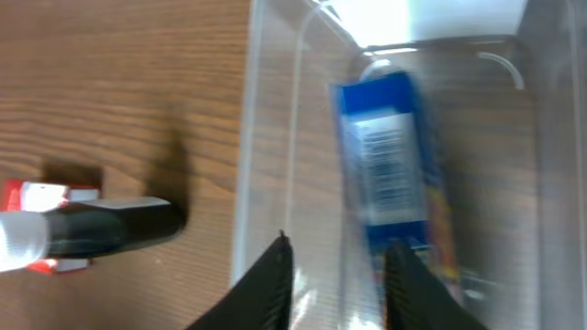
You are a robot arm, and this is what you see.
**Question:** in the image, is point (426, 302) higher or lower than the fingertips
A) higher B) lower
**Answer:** B)

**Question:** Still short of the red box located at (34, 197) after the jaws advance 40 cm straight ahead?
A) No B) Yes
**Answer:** A)

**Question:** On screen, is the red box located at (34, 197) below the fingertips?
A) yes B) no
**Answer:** B)

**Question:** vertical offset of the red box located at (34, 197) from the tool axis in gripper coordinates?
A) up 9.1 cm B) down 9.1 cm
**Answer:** B)

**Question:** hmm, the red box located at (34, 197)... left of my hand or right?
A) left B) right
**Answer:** A)

